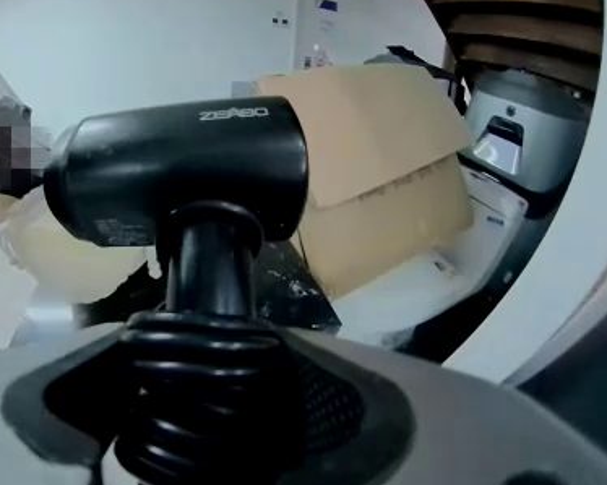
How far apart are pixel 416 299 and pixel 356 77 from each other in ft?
1.815

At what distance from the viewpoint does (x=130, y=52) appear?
1.527 metres

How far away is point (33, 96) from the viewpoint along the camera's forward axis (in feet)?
3.900

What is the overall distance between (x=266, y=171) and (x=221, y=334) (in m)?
0.068

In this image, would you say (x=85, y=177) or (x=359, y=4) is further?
(x=359, y=4)

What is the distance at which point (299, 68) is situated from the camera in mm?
2461

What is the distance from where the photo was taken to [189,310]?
0.294ft

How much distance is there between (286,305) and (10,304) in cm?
181.0

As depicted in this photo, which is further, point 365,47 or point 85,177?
point 365,47

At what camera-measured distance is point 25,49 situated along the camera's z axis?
2.872 ft

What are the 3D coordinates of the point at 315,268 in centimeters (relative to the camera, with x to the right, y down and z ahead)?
(2.5, 5.1, 50.7)

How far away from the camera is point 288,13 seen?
2034 mm

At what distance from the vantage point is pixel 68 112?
4.957ft

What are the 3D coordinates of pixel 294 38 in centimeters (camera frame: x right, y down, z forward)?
(7.9, -219.6, 222.7)

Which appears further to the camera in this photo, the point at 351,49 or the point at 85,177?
the point at 351,49

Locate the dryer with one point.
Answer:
(180, 171)

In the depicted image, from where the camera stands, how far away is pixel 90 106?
1.602 m

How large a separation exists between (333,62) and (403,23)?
1168 mm
